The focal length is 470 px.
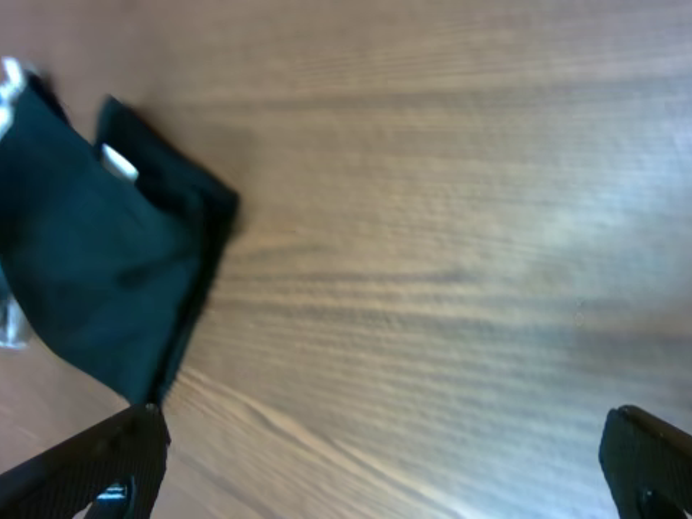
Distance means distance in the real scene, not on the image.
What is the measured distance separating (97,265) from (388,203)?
23.4 centimetres

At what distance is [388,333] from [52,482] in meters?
0.212

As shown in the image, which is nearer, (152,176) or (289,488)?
(289,488)

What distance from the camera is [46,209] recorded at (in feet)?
1.194

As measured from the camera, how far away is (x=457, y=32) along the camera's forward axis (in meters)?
0.236

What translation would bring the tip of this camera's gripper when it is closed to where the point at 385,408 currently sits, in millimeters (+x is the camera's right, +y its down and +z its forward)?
(16, 52, 176)

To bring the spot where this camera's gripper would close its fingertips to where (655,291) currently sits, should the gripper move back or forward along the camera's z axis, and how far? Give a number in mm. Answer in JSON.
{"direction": "forward", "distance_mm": 91}

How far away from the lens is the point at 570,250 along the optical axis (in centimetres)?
20.6

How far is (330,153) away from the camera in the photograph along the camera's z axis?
0.952 feet

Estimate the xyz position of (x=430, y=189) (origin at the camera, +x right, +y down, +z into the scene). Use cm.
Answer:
(4.6, -3.8, 24.9)

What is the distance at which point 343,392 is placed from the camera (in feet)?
0.949

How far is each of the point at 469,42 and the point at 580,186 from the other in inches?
3.69

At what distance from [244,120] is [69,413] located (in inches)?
15.23

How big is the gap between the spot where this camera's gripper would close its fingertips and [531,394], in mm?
152

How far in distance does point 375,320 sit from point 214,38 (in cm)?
24.6

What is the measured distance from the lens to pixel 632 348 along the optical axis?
19.1 centimetres

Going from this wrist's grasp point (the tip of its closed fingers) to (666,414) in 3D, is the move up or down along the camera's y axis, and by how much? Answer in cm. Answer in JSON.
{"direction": "down", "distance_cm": 3.1}

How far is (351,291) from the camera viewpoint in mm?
284

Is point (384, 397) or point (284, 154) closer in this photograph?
point (384, 397)

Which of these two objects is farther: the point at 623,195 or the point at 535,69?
the point at 535,69

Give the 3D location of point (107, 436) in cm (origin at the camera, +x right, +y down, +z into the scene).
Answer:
(-3.9, 2.9, 8.0)

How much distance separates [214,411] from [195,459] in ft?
0.167

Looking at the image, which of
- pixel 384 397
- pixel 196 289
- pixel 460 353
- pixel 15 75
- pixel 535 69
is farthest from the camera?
pixel 15 75

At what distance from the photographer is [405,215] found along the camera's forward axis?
0.848 ft

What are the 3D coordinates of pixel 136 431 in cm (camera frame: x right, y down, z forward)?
(-3.8, 3.1, 8.7)

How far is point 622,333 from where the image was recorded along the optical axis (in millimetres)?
194

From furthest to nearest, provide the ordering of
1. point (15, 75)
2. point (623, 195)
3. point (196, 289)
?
point (15, 75), point (196, 289), point (623, 195)
